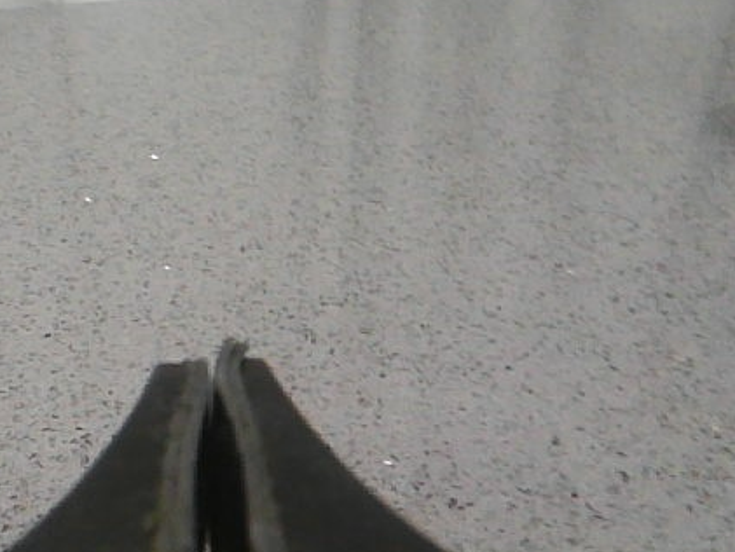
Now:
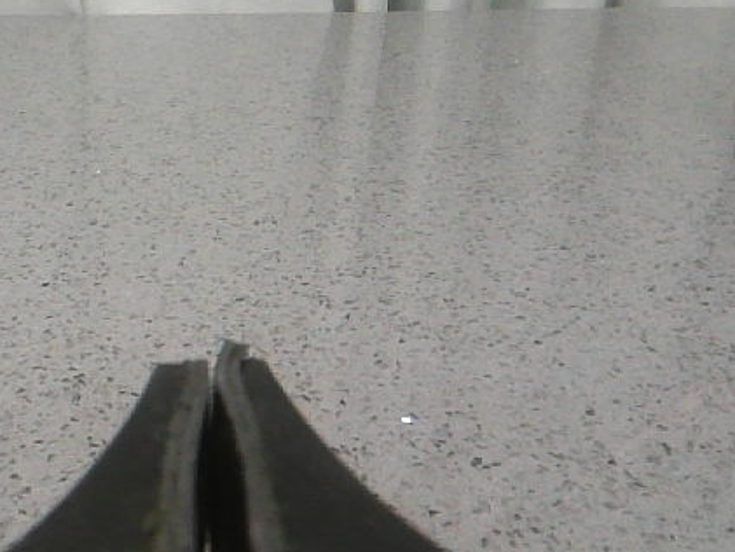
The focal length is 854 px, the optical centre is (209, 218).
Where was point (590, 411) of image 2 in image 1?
[556, 441]
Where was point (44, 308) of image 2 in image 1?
[50, 363]
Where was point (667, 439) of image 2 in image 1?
[626, 467]
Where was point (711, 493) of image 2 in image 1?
[664, 522]
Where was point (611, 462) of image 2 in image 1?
[574, 494]
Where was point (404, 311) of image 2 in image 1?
[384, 341]
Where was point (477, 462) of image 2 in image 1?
[453, 503]
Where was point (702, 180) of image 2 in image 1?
[667, 167]
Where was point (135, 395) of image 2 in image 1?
hidden
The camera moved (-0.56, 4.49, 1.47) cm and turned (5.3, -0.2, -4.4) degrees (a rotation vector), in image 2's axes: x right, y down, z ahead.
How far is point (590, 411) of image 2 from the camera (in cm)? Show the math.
Match in image 1: (556, 441)
Lens distortion: small
Without the rotation = (556, 441) rotated by (-5.3, 0.2, 4.4) degrees = (548, 555)
Disparity in y = 555 - 411 = 144 px
Pixels from centre = 555 - 218 = 337 px
Depth = (focal length * move down - pixels from centre * move ahead) / disparity = (854 * 4.49 - 337 * 1.47) / 144 = (3834.46 - 495.39) / 144 = 3339.07 / 144 = 23.2 cm
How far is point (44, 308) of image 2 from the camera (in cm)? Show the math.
Match in image 1: (50, 363)
Lens distortion: small
Without the rotation = (50, 363) rotated by (-5.3, 0.2, 4.4) degrees = (36, 433)
Disparity in y = 433 - 308 = 125 px
Pixels from centre = 433 - 218 = 215 px
Depth = (focal length * move down - pixels from centre * move ahead) / disparity = (854 * 4.49 - 215 * 1.47) / 125 = (3834.46 - 316.05) / 125 = 3518.41 / 125 = 28.1 cm
